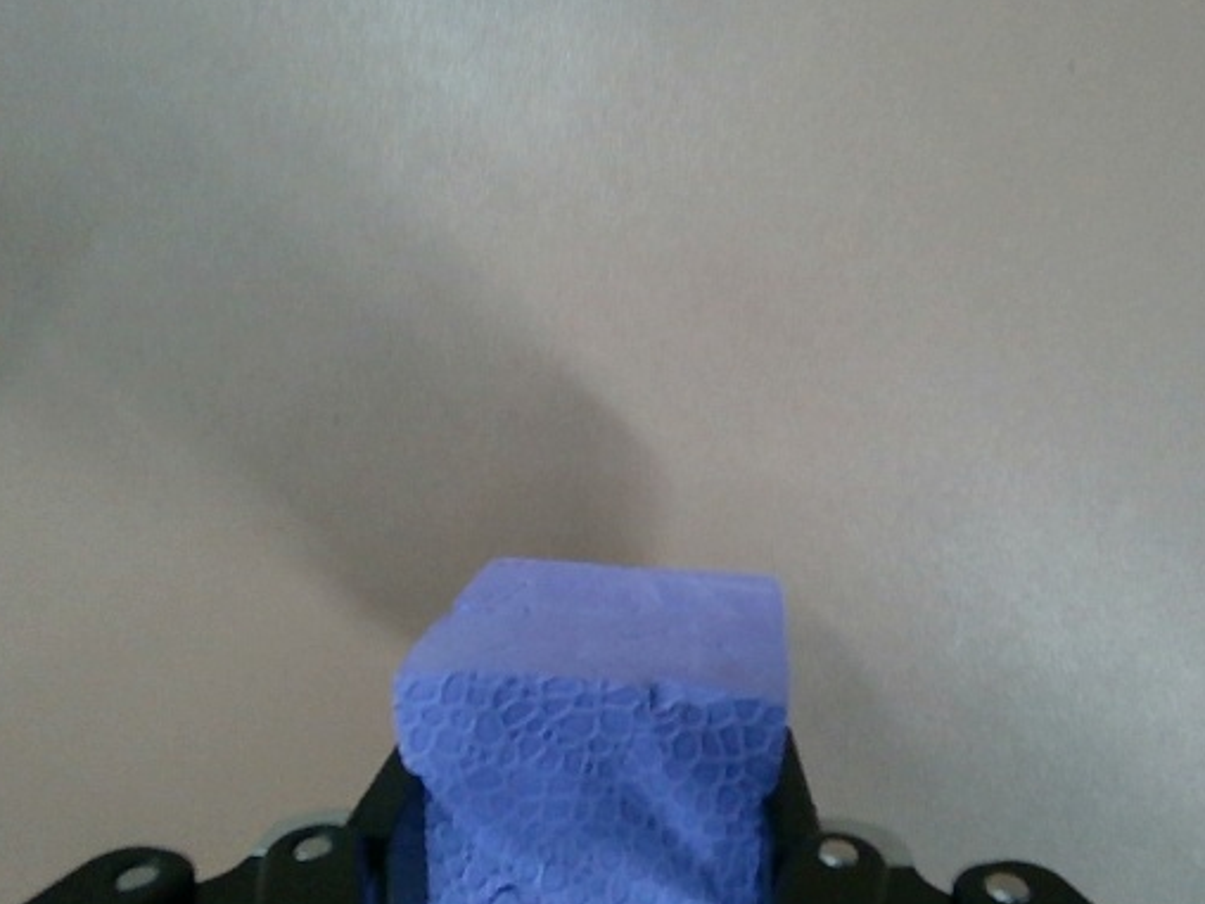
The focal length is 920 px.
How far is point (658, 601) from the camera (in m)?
0.162
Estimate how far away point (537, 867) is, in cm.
13.3
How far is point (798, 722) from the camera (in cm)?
24.9
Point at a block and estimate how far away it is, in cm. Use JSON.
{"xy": [594, 712], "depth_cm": 13.0}
